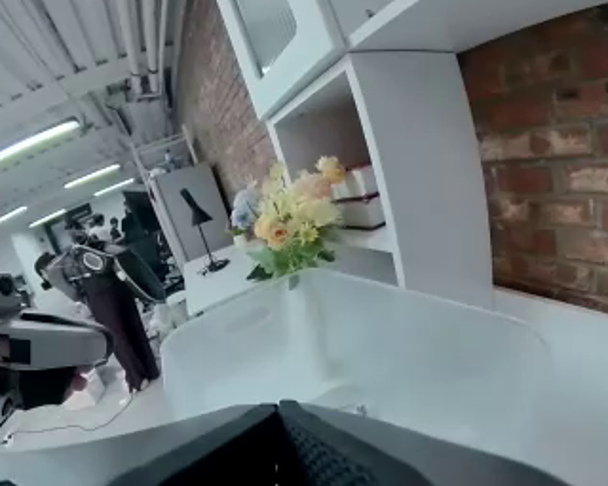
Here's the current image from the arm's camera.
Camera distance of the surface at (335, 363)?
~19.3 inches
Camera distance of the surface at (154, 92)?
~109.9 inches
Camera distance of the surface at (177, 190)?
~93.5 inches
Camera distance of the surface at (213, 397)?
~14.8 inches
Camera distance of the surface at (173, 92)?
~119.4 inches
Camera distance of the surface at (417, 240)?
~15.3 inches
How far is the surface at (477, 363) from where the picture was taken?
~9.1 inches
